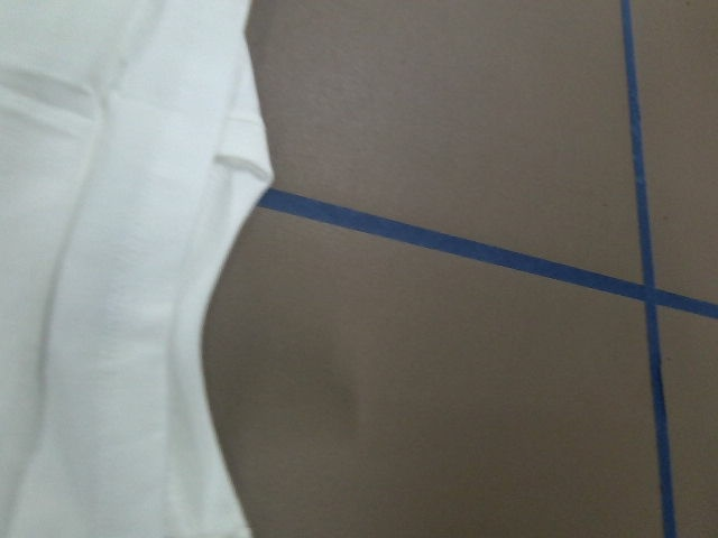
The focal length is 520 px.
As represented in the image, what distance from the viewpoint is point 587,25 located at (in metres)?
0.361

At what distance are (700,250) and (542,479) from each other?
0.207 metres

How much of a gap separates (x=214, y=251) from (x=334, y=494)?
4.37 inches

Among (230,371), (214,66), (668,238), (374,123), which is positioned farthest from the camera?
(668,238)

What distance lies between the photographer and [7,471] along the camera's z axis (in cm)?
16.8

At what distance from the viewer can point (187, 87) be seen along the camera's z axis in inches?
8.72

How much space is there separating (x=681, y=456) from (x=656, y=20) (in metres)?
0.321

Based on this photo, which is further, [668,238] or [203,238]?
[668,238]

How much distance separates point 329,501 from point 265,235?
0.114m

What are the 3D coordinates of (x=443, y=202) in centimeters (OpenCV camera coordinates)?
(4.4, -3.4, 27.1)

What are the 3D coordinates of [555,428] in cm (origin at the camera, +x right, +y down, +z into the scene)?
(10.0, 8.2, 26.5)

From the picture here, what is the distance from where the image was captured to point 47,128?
195 mm

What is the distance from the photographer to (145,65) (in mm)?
216

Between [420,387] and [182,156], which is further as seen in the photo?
[420,387]

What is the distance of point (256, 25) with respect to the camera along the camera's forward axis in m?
0.251

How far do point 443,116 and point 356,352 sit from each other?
14.2 centimetres

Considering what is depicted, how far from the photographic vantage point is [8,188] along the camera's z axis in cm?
18.5

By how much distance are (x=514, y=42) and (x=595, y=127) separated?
0.250ft

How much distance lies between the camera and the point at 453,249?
266 mm

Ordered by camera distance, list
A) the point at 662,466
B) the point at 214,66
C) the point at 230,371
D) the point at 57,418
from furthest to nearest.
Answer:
the point at 662,466 → the point at 214,66 → the point at 230,371 → the point at 57,418

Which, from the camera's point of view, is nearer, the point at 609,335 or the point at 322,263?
the point at 322,263

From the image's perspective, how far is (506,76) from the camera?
1.033 ft

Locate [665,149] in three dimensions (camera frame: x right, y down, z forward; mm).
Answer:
(214, -83, 363)
